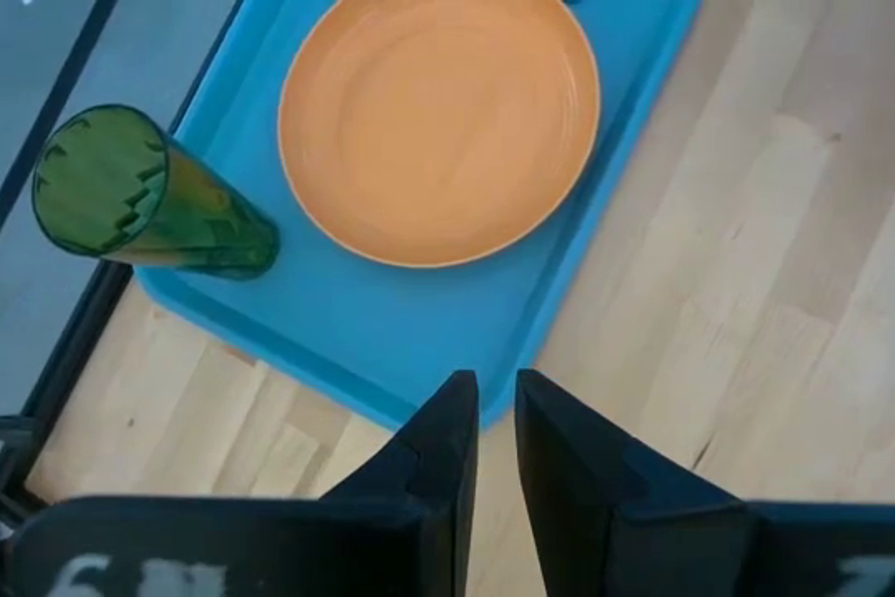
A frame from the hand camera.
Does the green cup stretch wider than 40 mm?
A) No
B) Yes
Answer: B
